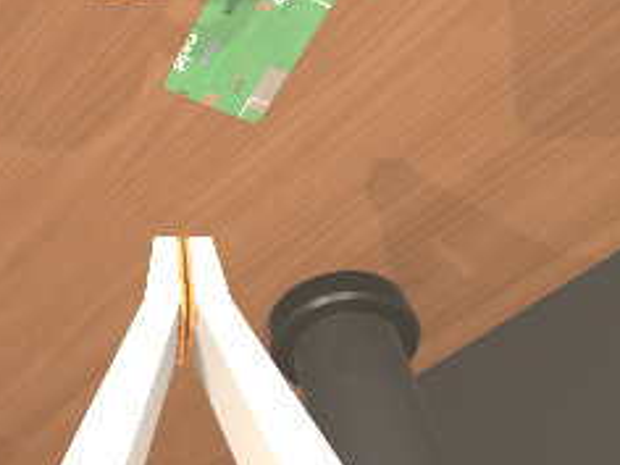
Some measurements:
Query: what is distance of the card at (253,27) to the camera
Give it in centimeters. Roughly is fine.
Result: 35 centimeters
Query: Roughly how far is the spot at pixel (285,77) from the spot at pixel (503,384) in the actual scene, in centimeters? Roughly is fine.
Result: 40 centimeters
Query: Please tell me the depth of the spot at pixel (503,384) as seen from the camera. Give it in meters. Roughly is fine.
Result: 0.68 meters
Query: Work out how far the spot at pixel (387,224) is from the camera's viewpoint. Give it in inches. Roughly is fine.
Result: 17 inches
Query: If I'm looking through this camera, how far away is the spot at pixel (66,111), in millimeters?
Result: 353 millimeters
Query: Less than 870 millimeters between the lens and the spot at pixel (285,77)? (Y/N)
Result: Y
